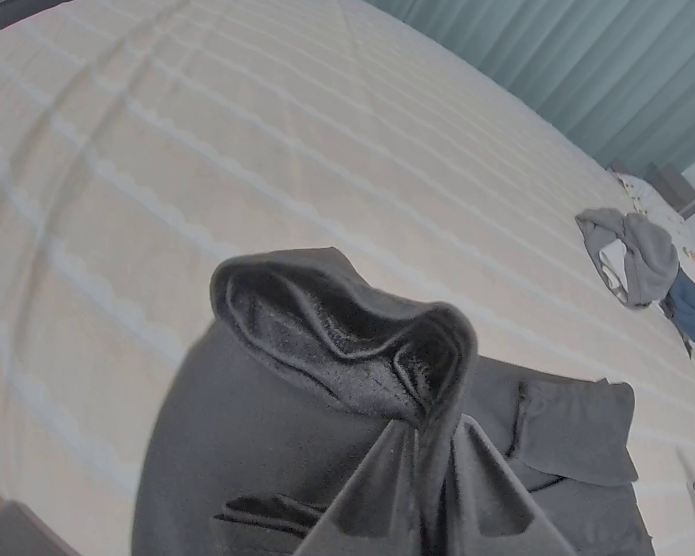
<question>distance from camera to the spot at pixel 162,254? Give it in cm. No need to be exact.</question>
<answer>I'd estimate 21 centimetres.</answer>
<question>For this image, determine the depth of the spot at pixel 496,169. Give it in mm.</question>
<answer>That's 469 millimetres.</answer>
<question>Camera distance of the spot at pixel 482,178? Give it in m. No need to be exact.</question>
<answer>It's roughly 0.43 metres from the lens.</answer>
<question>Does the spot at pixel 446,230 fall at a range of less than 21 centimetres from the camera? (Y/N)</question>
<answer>N</answer>
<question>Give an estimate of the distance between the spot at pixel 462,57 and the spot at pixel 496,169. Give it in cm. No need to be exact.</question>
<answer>110 centimetres or so.</answer>
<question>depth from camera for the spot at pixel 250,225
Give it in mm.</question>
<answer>That's 249 millimetres.</answer>
